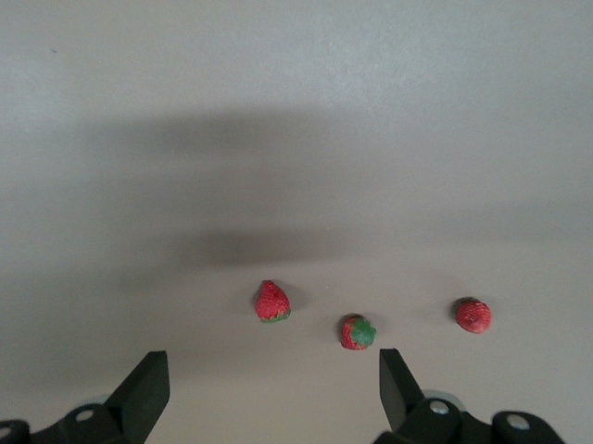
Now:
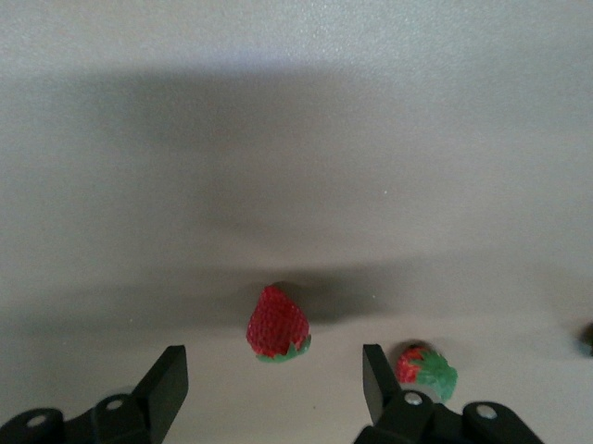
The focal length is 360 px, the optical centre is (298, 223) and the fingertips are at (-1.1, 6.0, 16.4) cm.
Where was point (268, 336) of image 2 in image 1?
[266, 309]
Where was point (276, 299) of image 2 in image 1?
[271, 288]
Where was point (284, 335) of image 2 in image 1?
[276, 309]
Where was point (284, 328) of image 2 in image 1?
[276, 305]
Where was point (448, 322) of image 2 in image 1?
[372, 302]
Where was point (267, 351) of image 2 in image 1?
[265, 317]
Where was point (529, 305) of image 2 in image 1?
[417, 291]
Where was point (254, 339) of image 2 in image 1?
[258, 311]
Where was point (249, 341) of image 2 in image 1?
[256, 312]
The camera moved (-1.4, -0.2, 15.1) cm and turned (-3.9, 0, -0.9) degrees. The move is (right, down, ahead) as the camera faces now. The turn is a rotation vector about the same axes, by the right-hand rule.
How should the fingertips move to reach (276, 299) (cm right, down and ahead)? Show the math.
Match in image 1: (271, 288)
Lens distortion: small
Corrected for the turn = (271, 288) rotated by (3.9, 0, 0.9) degrees = (270, 263)
Shift in y = 263 − 299 = -36 px
Pixels from centre = 263 − 223 = 40 px
Depth = (focal length × move down − pixels from centre × move ahead) / shift = (360 × (-0.2) − 40 × 15.1) / (-36) = (-72 − 604) / (-36) = -676 / (-36) = 18.8 cm
Right of the camera = (x − centre x) × depth / focal length = (276 − 298) × 18.8 / 360 = -1.1 cm
Down from the camera = (y − centre y) × depth / focal length = (299 − 223) × 18.8 / 360 = 4.0 cm
Offset = (right, down, depth) − fingertips = (-1.1, 4.0, 18.8) − (-1.1, 6.0, 16.4) = (0.0, -2.0, 2.4) cm
Would the fingertips close on that exact spot? no
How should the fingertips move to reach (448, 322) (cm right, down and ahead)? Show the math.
Match in image 1: (372, 302)
Lens distortion: small
Corrected for the turn = (372, 302) rotated by (3.9, 0, 0.9) degrees = (370, 278)
Shift in x = 370 − 448 = -78 px
Pixels from centre = 370 − 298 = 72 px
Depth = (focal length × move right − pixels from centre × move ahead) / shift = (360 × (-1.4) − 72 × 15.1) / (-78) = (-504 − 1087.2) / (-78) = -1591.2 / (-78) = 20.4 cm
Right of the camera = (x − centre x) × depth / focal length = (448 − 298) × 20.4 / 360 = 8.5 cm
Down from the camera = (y − centre y) × depth / focal length = (322 − 223) × 20.4 / 360 = 5.6 cm
Offset = (right, down, depth) − fingertips = (8.5, 5.6, 20.4) − (-1.1, 6.0, 16.4) = (9.6, -0.4, 4.0) cm
Would the fingertips close on that exact spot? no
